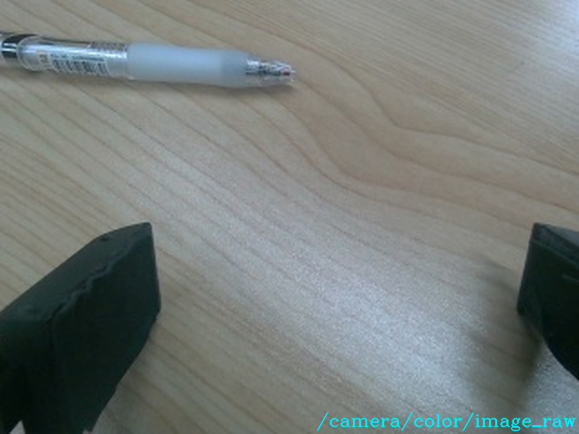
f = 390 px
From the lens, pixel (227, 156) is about 4.7 inches away.
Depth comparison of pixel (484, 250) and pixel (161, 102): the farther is pixel (161, 102).
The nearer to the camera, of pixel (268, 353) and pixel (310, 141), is pixel (268, 353).
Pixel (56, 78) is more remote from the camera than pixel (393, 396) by 1.9 inches.
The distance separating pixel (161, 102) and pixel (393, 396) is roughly 4.4 inches.
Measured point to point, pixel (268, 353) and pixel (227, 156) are 2.3 inches apart.
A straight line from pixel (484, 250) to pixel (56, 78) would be 5.8 inches long.
